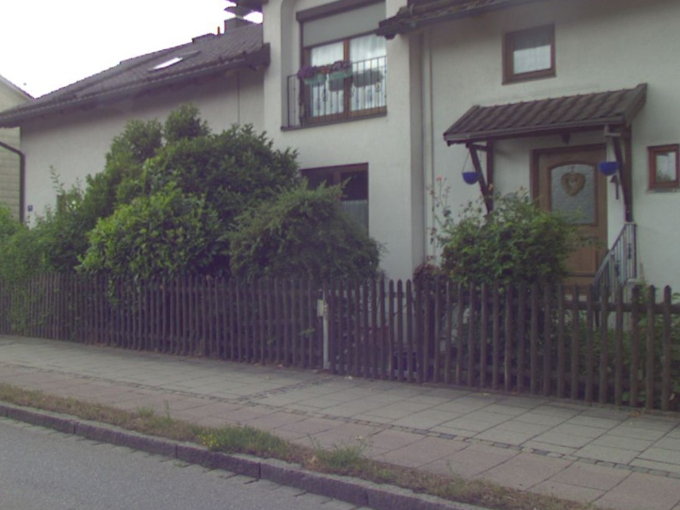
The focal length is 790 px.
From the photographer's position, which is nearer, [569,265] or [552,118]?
[569,265]

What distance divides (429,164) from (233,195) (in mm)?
3283

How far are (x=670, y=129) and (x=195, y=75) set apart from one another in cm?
790

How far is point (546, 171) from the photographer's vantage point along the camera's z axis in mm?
12183

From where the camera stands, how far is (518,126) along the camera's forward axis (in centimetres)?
1122

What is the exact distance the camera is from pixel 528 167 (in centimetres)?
1218

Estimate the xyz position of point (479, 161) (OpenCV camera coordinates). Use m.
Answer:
(2.04, -1.37, 12.30)

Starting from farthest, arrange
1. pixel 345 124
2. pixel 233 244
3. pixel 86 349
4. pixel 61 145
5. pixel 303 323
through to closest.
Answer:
1. pixel 61 145
2. pixel 345 124
3. pixel 86 349
4. pixel 233 244
5. pixel 303 323

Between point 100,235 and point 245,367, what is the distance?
10.8 ft

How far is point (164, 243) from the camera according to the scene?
35.0 feet

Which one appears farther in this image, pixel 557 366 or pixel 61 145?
pixel 61 145

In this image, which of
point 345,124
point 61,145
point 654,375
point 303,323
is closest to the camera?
point 654,375

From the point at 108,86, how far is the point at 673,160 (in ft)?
38.7

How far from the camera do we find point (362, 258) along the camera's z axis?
32.1ft

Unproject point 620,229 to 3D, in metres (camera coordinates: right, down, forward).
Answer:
(3.73, -0.34, 11.44)

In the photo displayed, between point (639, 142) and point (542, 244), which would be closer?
point (542, 244)

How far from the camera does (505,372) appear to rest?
7607 millimetres

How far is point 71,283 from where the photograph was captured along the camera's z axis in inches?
472

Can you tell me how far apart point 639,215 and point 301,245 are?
4.84 metres

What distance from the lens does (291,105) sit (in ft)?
47.7

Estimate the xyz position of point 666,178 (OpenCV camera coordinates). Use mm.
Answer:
(4309, -1010, 11425)

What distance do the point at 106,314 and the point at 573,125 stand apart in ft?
22.4

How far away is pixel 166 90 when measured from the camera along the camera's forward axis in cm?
1602
